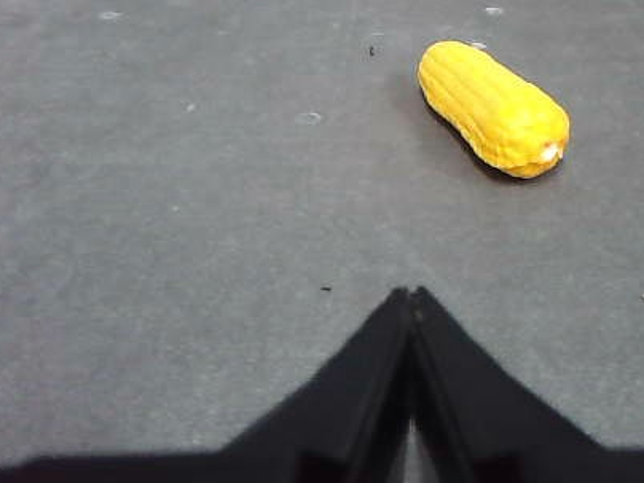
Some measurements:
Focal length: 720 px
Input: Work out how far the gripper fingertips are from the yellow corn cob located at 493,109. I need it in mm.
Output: About 256 millimeters.
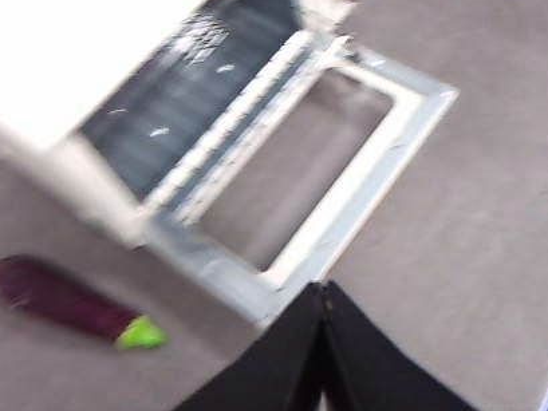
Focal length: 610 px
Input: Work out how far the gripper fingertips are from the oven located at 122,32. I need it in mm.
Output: About 375 millimeters.
